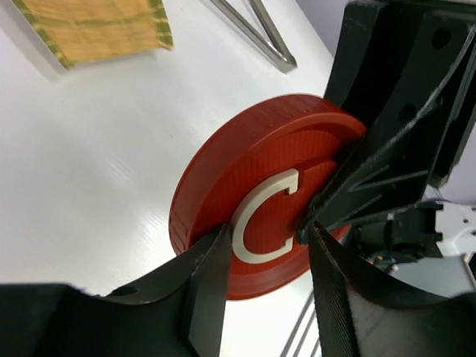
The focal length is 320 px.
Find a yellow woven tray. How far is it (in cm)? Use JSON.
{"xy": [86, 25], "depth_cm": 33.5}
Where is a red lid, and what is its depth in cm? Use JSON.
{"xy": [288, 133], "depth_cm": 12.7}
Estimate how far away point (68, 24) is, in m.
0.322
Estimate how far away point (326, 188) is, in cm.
16.0
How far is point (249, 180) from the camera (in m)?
0.132
